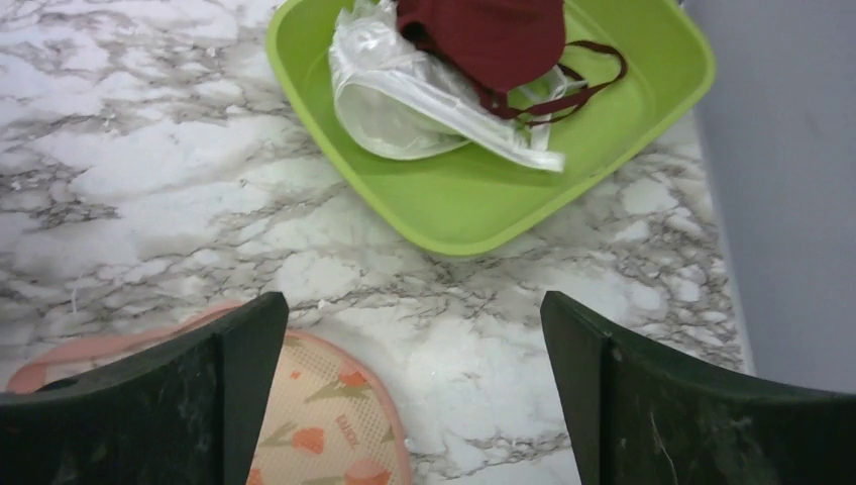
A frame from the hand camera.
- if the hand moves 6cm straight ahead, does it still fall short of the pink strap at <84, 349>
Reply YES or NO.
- YES
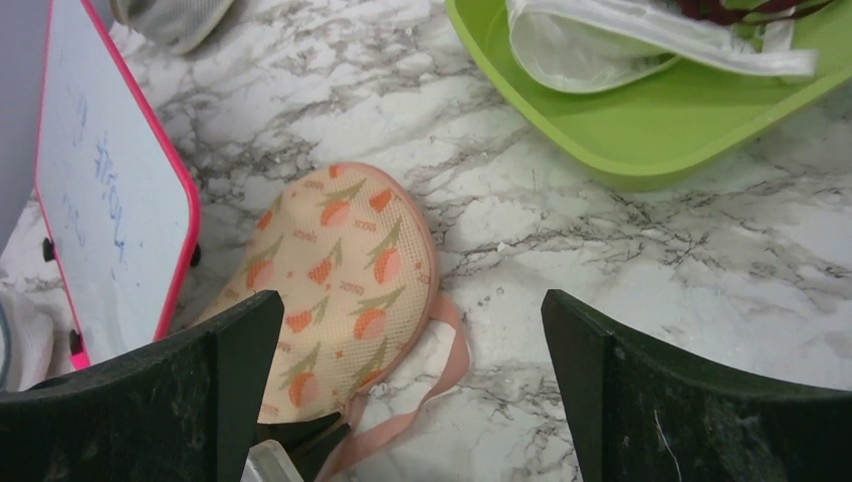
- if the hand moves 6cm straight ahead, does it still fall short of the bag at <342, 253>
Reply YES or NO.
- YES
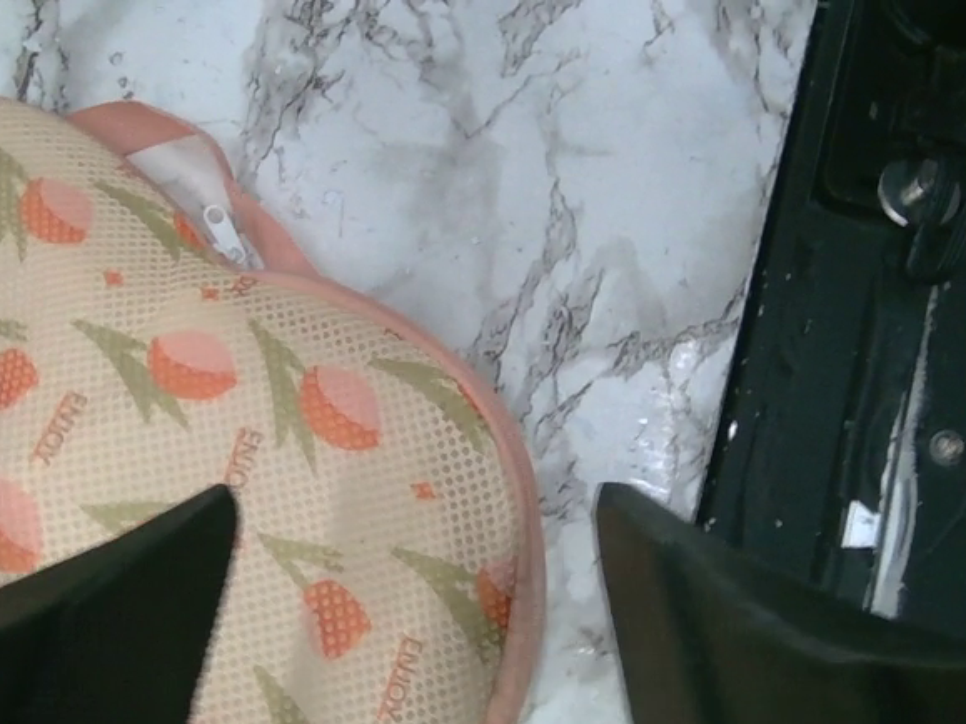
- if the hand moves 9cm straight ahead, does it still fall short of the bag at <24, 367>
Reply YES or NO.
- NO
